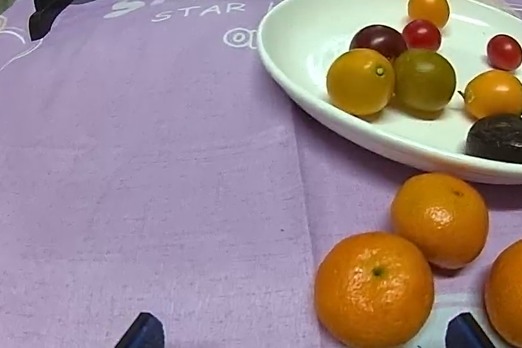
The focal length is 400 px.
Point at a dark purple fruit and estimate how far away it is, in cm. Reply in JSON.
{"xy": [383, 39], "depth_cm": 22.4}
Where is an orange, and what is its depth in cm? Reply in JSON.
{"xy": [372, 283], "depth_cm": 12.8}
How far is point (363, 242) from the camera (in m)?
0.139
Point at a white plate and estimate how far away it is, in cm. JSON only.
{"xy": [308, 30], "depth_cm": 27.8}
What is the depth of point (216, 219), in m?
0.179
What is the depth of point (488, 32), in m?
0.305
